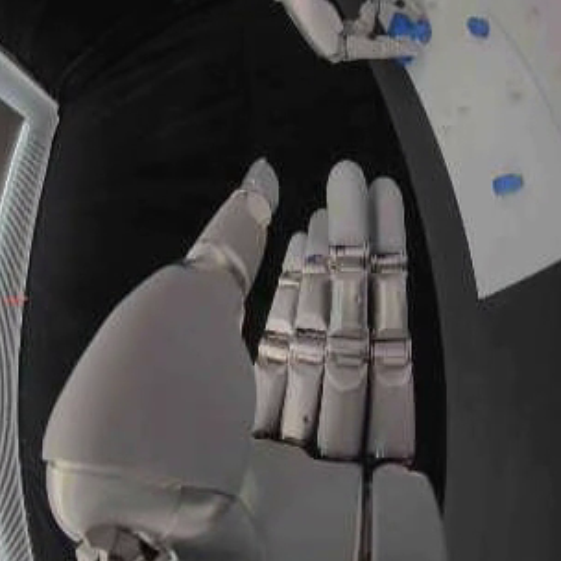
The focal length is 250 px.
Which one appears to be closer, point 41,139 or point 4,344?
point 4,344

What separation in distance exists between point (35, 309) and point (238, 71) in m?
1.24

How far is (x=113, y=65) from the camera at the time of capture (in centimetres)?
104.1

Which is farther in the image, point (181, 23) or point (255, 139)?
point (181, 23)

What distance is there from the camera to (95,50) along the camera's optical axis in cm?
95.9

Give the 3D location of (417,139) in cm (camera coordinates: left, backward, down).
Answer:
(-22.0, -34.6, -17.3)

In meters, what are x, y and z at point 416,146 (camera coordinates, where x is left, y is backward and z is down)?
(-0.223, -0.359, -0.169)

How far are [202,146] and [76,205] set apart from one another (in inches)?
25.55

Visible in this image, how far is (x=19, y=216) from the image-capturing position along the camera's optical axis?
0.82 meters

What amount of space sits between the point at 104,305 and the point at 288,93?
0.86m

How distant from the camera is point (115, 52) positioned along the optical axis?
3.328ft

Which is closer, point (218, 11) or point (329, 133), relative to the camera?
point (329, 133)

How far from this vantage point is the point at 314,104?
72.6 cm

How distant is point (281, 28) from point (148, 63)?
67.2 cm

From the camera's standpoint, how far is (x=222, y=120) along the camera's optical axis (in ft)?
2.58

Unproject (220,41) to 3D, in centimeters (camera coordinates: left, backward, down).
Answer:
(21.8, -88.4, -83.7)

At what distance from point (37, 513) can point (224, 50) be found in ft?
6.35

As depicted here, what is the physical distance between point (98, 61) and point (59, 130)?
42.2 cm

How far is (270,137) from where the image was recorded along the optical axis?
734 millimetres

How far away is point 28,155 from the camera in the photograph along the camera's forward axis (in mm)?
871

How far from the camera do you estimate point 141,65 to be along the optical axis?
970 mm
